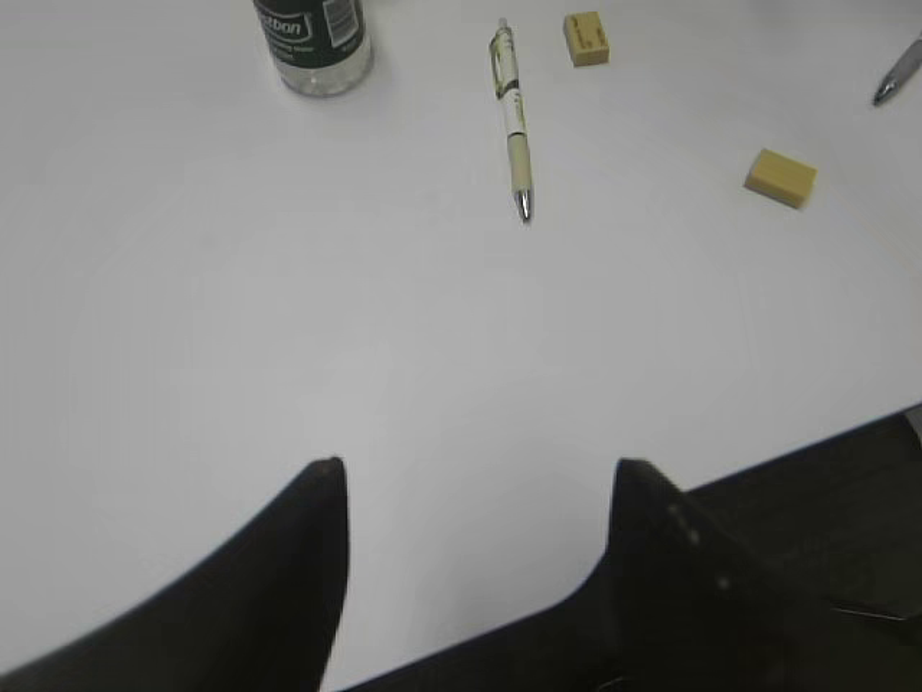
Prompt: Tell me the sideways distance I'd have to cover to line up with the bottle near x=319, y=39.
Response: 8.2 cm to the left

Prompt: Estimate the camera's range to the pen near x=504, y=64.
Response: approx. 42.8 cm

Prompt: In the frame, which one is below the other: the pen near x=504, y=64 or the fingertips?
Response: the fingertips

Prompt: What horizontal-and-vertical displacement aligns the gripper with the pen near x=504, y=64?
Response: 2.2 cm to the right, 6.3 cm up

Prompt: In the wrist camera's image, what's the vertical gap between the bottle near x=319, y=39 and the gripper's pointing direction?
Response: 7.6 cm up

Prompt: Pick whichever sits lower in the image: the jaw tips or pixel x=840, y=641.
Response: pixel x=840, y=641

